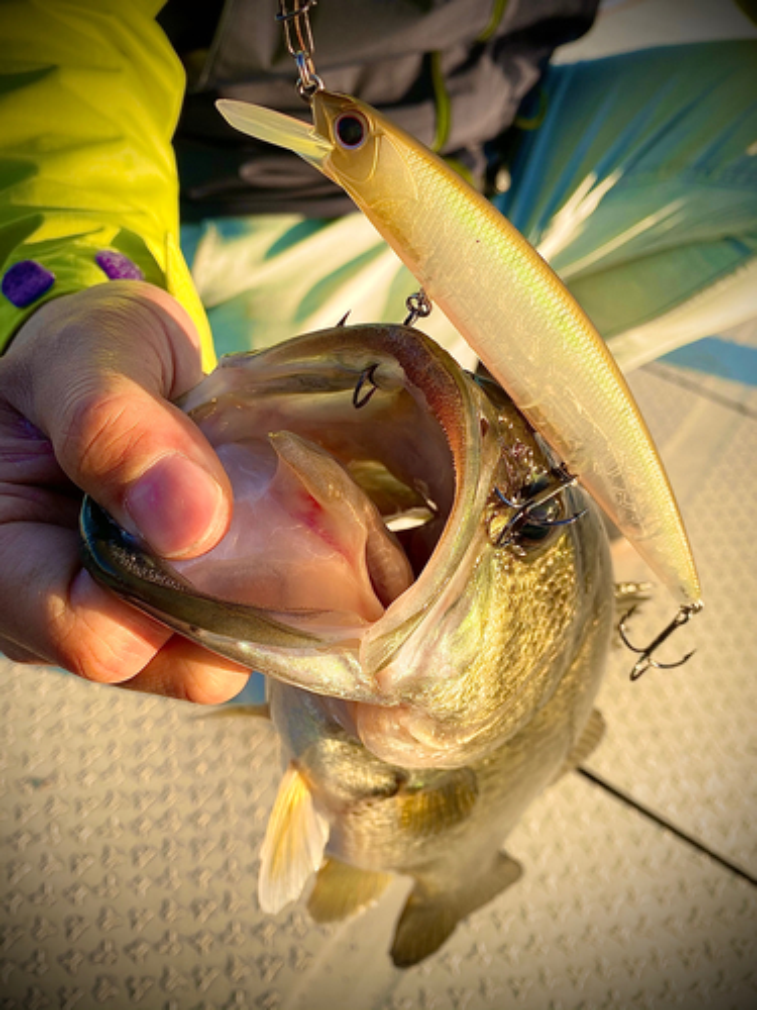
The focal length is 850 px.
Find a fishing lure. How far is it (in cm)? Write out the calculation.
Location: (501, 314)
Opposite edges: (315, 87), (699, 609)
Size in pixels = √((699 − 315)² + (609 − 87)²) = 648 px
True size ≈ 13.2 cm
Distance from the camera = focal length × true size ÷ size in pixels = 850 × 13.2 ÷ 648 = 17.3 cm
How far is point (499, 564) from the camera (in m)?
0.202
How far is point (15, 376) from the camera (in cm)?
23.6
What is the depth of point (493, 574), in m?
0.201
